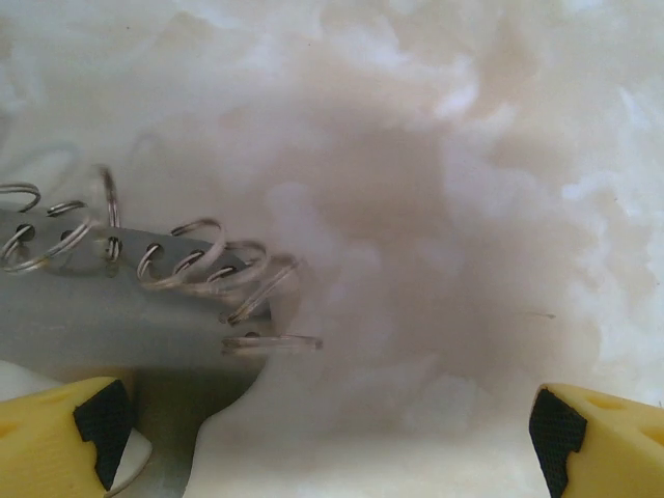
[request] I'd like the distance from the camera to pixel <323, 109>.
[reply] 11.4 cm.
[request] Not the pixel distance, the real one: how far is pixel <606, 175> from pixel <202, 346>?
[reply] 12.9 cm or so.
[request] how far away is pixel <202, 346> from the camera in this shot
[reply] The depth is 10.1 cm.
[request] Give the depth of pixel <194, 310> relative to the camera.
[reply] I'd say 10.2 cm.
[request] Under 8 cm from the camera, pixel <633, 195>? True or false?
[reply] false
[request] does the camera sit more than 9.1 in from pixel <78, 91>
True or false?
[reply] false
